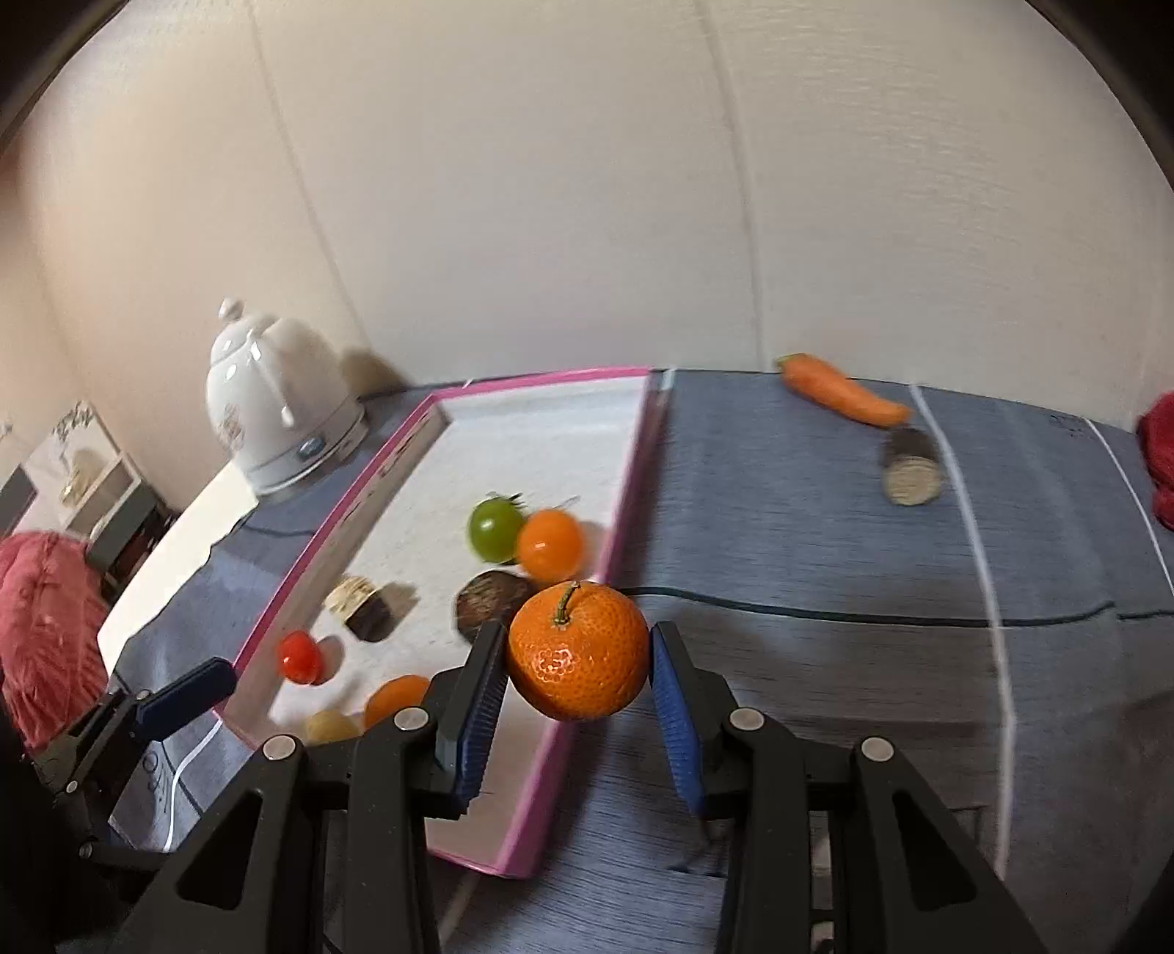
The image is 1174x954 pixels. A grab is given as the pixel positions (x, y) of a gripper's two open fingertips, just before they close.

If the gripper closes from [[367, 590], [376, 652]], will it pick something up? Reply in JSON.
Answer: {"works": true}

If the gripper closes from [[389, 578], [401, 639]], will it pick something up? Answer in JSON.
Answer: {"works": false, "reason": "slips"}

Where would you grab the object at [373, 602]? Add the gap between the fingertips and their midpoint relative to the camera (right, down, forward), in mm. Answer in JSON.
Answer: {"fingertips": [[341, 652], [406, 595]], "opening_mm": 49, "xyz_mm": [-109, 60, 219]}

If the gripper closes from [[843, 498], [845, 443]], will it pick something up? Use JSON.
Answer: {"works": false, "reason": "misses"}

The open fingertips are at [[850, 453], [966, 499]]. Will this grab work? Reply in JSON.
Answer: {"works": true}

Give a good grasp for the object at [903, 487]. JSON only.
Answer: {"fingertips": [[880, 440], [930, 526]]}

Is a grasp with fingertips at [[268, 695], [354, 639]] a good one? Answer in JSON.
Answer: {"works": false, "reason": "blocked"}

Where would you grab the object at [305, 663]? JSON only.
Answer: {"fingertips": [[292, 718], [326, 617]]}

